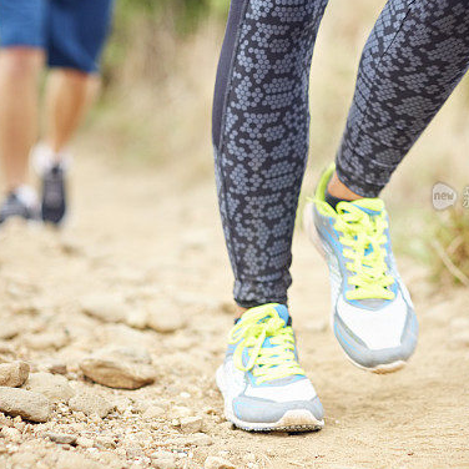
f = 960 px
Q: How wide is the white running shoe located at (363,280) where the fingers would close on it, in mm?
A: 78 mm
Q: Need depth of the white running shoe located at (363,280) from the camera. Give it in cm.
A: 108.0 cm
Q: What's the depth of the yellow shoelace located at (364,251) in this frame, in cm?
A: 109.6 cm
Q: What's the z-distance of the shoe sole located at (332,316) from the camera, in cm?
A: 109.3 cm
